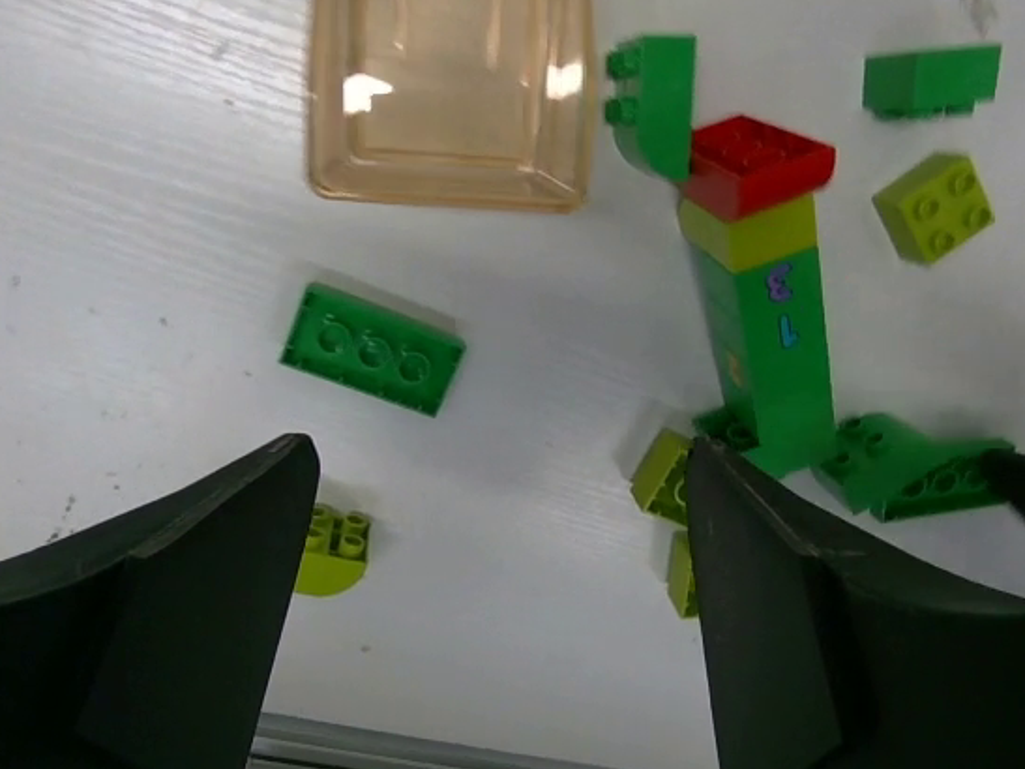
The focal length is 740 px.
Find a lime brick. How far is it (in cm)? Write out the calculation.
Pixel: (934, 207)
Opposite edges: (911, 170), (958, 245)
Span in the image = √((958 − 911)² + (245 − 170)²) = 89 px
True span ≈ 3.4 cm
Distance = focal length × true span / span in the image = 740 × 3.4 / 89 = 28.3 cm
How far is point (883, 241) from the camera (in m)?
0.304
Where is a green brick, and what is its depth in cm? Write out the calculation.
Pixel: (347, 338)
Opposite edges: (295, 321), (452, 378)
Span in the image = √((452 − 295)² + (378 − 321)²) = 167 px
True span ≈ 6.3 cm
Distance = focal length × true span / span in the image = 740 × 6.3 / 167 = 27.9 cm
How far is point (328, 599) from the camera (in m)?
0.324
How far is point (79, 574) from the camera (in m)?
0.078
